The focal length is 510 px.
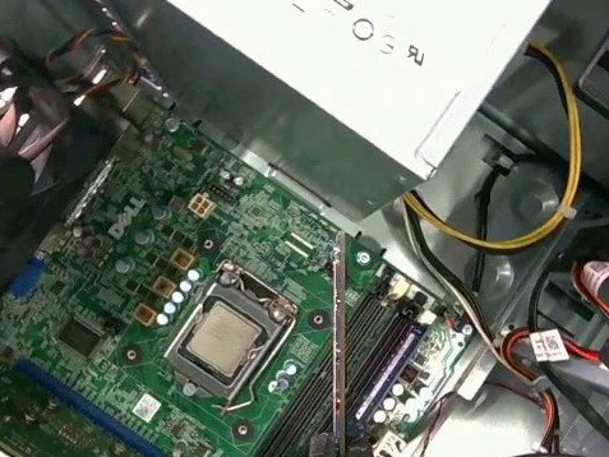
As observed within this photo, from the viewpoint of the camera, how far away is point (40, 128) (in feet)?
0.631

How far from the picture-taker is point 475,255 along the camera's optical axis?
11.91 inches

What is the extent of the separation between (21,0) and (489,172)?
25.1cm

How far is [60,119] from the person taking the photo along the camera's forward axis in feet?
0.651

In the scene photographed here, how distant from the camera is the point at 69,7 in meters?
0.210

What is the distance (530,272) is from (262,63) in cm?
22.4

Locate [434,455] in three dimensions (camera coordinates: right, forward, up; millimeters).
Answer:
(79, 296, -137)

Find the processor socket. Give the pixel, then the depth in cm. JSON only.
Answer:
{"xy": [224, 335], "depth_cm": 27.7}

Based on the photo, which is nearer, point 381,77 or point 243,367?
point 381,77

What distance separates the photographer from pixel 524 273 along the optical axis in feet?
0.988

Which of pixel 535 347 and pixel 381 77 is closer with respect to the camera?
pixel 381 77

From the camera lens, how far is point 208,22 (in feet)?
0.493

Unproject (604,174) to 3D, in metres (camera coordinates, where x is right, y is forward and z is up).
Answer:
(0.166, 0.277, 0.030)

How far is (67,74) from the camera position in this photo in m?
0.236

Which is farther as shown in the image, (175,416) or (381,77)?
(175,416)

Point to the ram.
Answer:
(340, 354)

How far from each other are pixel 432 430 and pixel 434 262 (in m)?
0.097

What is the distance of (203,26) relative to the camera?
5.95 inches

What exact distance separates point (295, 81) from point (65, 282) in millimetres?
200
